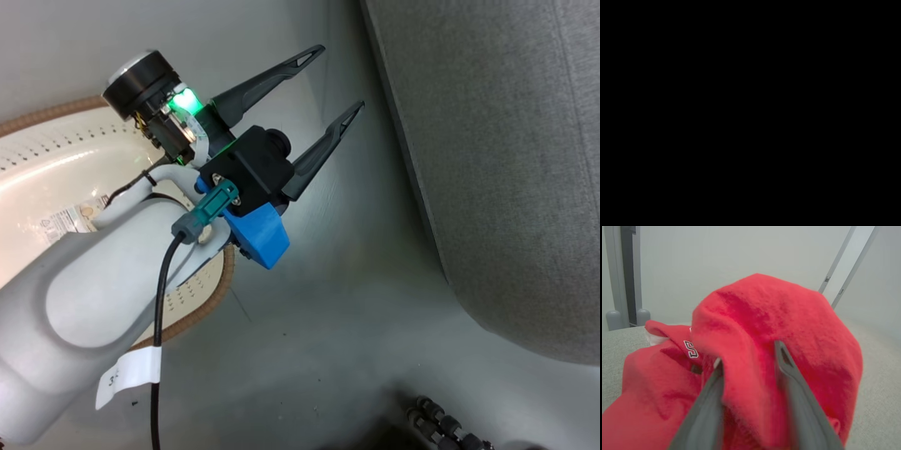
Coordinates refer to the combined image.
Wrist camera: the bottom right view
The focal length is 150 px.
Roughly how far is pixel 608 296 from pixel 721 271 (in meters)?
0.364

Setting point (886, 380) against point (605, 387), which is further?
point (886, 380)

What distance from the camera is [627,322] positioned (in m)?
0.514

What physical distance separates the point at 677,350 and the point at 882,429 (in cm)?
28.9

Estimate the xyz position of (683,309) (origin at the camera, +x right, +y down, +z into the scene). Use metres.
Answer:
(-0.266, -0.110, 0.605)

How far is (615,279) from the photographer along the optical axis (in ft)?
1.405

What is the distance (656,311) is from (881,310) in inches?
45.74

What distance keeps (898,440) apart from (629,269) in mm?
691

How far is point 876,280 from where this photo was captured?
0.870 meters

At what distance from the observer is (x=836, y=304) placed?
1.114 metres

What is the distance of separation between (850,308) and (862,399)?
0.990 metres

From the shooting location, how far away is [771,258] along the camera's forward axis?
2.305 feet

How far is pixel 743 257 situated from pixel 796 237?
12.15 inches

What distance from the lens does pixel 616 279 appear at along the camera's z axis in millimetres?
431

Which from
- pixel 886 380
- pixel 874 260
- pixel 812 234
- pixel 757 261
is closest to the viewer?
pixel 886 380

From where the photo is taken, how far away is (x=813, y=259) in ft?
2.913

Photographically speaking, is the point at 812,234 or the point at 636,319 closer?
the point at 636,319

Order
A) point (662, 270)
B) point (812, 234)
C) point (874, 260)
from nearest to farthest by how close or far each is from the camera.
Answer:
point (662, 270) < point (812, 234) < point (874, 260)

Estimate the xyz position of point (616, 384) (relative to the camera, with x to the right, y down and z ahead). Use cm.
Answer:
(-15.9, 5.5, 17.9)

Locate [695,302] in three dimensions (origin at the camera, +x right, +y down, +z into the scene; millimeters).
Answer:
(-223, -143, 613)

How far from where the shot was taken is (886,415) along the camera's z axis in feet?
0.726

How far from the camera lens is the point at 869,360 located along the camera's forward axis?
14.27 inches

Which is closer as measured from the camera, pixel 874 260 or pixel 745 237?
pixel 745 237
